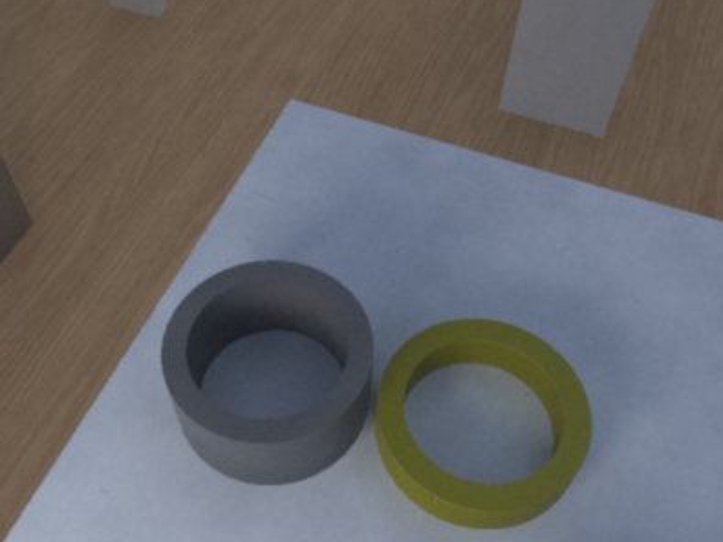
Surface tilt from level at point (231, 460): 90 degrees
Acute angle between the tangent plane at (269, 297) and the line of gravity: 0 degrees
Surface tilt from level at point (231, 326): 90 degrees
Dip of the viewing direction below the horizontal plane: 54 degrees
